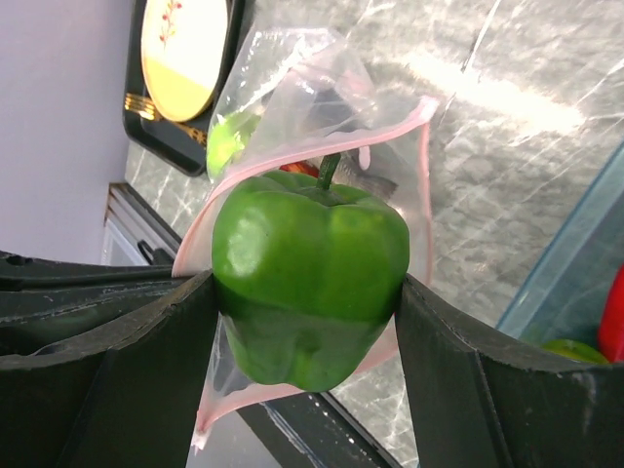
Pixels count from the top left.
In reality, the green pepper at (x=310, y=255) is 6.9 cm wide.
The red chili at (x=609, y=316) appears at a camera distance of 23.2 cm.
